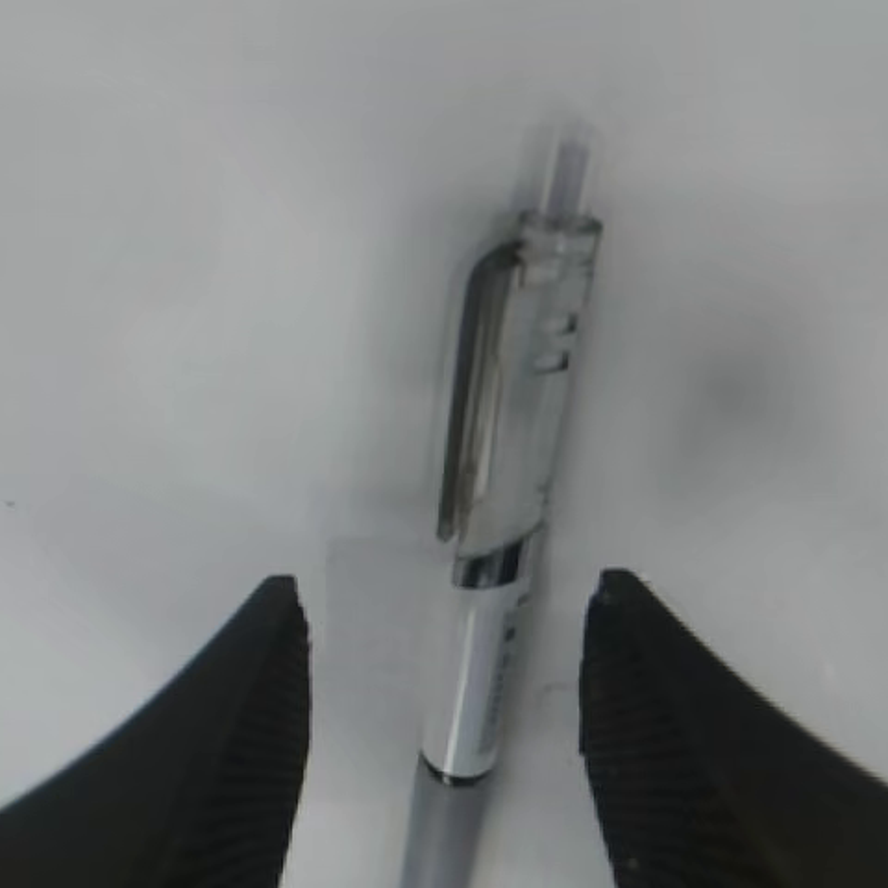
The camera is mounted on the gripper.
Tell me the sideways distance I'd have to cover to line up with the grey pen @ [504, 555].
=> Right by 1cm
